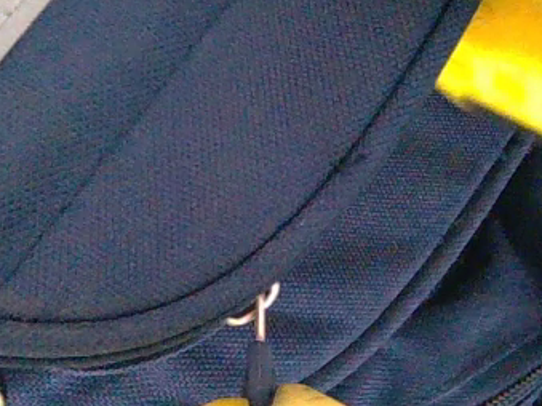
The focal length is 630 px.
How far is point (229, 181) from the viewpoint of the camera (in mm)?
105

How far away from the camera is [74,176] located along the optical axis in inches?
4.03

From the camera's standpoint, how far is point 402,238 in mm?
128

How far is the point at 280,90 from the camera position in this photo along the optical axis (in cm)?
10.6

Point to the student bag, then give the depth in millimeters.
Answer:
[157, 112], 105 millimeters

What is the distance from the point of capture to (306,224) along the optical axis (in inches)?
4.09

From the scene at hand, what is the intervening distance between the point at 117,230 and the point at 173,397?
37 mm

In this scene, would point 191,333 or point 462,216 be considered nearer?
point 191,333

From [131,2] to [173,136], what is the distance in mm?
23

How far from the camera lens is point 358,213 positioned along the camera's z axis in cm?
12.4

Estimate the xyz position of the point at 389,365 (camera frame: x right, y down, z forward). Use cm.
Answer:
(2.7, 3.7, 14.4)

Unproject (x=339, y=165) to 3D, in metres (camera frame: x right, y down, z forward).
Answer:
(0.011, -0.006, 0.105)

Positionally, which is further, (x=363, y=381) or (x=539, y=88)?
(x=363, y=381)

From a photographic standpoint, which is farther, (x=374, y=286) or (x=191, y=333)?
(x=374, y=286)

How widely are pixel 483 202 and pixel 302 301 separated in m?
0.05

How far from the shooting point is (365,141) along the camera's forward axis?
105 mm

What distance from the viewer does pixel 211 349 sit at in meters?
0.12
